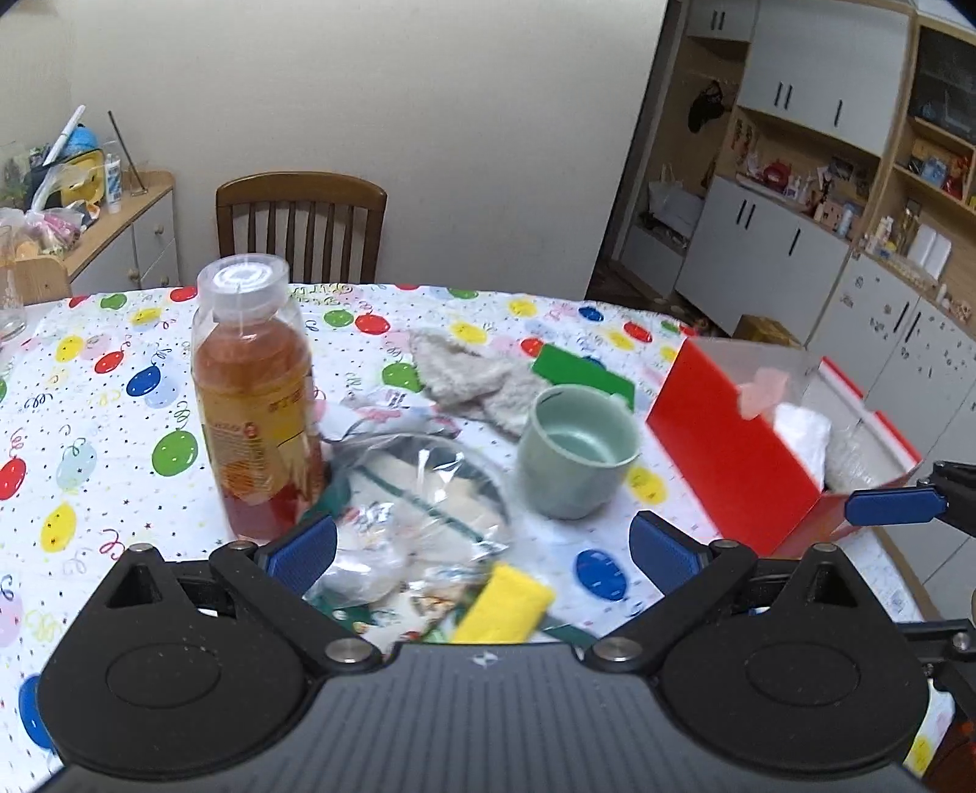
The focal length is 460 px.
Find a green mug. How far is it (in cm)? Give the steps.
Pixel: (581, 438)
Opposite edges: (556, 517), (597, 390)
Size in pixels = √((597 − 556)² + (517 − 390)²) = 133 px
True size ≈ 10.2 cm
Distance = focal length × true size / size in pixels = 460 × 10.2 / 133 = 35.3 cm
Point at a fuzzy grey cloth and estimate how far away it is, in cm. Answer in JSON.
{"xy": [469, 383], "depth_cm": 38.3}
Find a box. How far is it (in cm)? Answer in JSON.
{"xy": [757, 494], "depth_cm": 30.8}
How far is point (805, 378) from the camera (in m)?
0.49
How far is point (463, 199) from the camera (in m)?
1.15
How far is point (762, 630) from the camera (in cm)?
5.3
